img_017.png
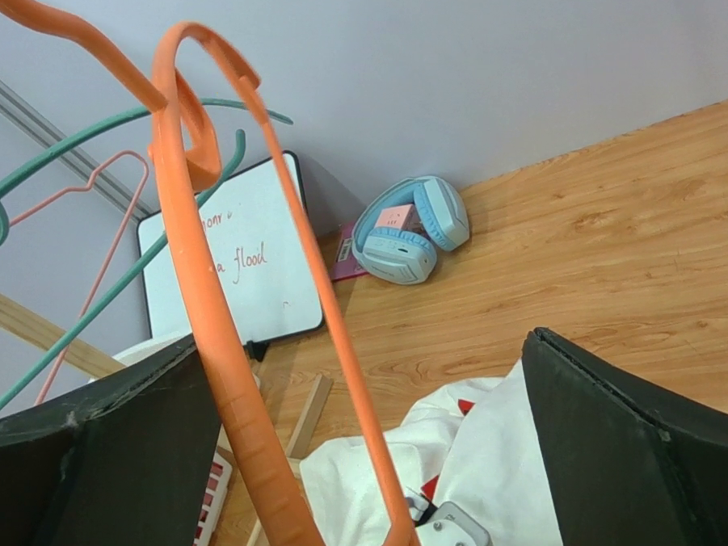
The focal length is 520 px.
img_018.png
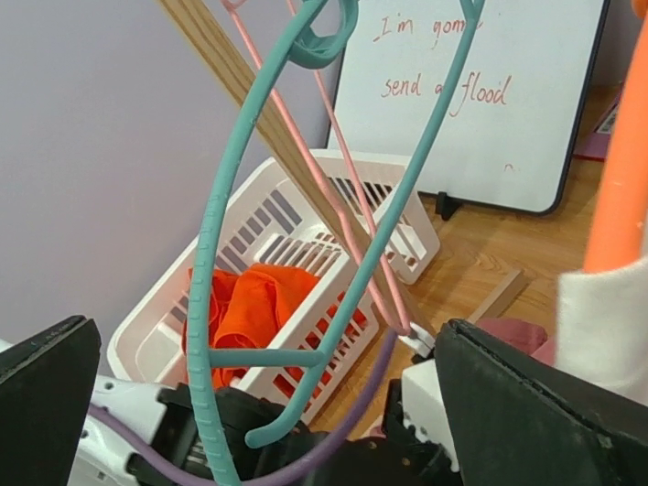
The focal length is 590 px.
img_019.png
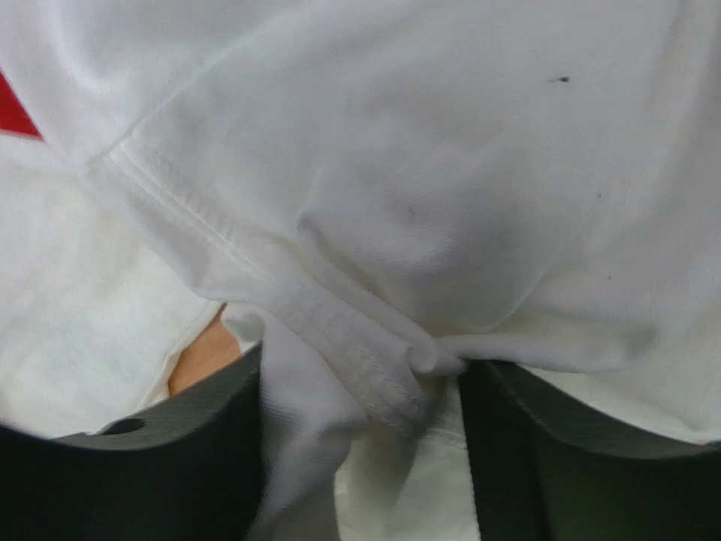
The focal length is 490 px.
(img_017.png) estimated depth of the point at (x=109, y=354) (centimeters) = 96.9
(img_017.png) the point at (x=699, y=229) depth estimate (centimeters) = 56.8
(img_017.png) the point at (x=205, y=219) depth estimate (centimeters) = 95.7
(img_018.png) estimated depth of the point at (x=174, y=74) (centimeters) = 84.3
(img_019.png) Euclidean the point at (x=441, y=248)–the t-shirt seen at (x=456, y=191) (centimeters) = 1.4
